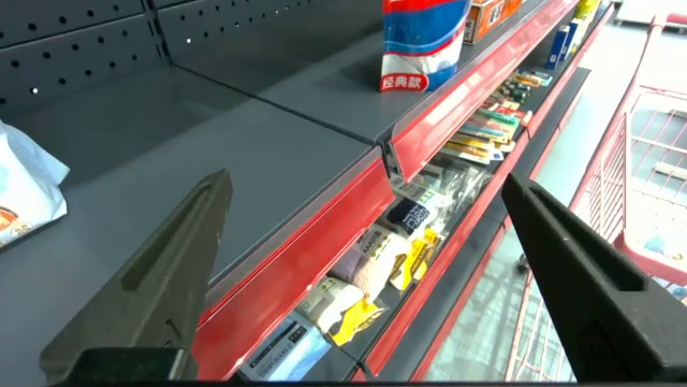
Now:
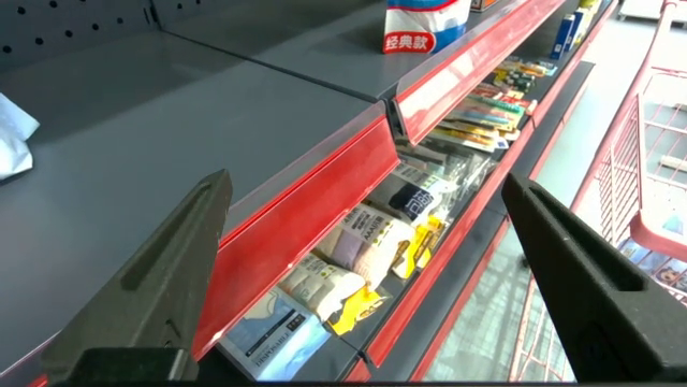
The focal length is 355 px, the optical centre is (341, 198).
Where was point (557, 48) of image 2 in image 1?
[552, 59]
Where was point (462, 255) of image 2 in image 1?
[458, 262]
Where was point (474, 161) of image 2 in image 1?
[470, 174]
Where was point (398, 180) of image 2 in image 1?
[396, 195]
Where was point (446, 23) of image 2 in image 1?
[438, 65]
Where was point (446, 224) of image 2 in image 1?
[441, 237]
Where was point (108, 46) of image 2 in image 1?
[123, 81]
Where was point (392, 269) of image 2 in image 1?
[389, 281]
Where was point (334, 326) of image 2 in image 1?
[334, 337]
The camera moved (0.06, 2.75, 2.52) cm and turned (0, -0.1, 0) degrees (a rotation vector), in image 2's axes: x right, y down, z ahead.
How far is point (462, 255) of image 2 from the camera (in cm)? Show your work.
Match in image 1: (458, 262)
Lens distortion: small
With the camera's turn undone = (458, 262) rotated by (0, 0.1, 0) degrees = (459, 262)
Disparity in y = 262 − 255 = 7 px, too small to triangulate
Depth by eye ≈ 113.1 cm
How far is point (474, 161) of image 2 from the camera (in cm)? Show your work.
Match in image 1: (470, 174)
Lens distortion: small
With the camera's turn undone = (470, 174) rotated by (0, 0.1, 0) degrees = (471, 174)
Disparity in y = 174 − 161 = 13 px
Pixels from centre = 174 − 198 = -24 px
Depth = (focal length × move down − pixels from centre × move ahead) / disparity = (355 × 2.75 − (-24) × 2.52) / 13 = (976.25 − (-60.48)) / 13 = 1036.73 / 13 = 79.7 cm
